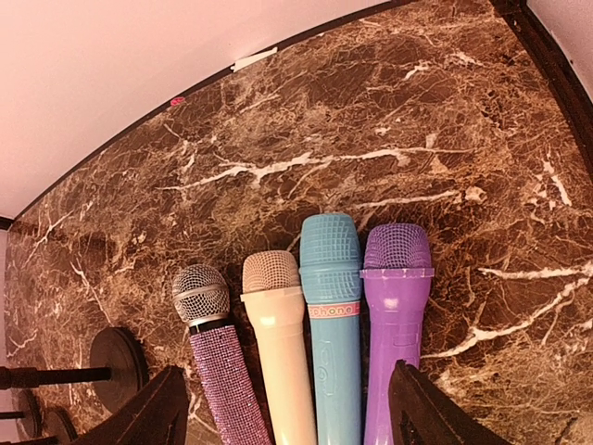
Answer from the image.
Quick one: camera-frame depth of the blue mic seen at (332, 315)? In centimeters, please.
Close to 20.0 centimeters.

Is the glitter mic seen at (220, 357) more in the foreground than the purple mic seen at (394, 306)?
no

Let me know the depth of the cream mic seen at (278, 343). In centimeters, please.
The depth is 21.4 centimeters.

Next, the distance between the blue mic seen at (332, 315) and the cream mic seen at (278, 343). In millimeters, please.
Looks like 45 millimeters.

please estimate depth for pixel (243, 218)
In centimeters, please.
It's about 29.3 centimeters away.

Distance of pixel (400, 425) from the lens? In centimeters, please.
Pixel (400, 425) sits about 8.4 centimeters away.

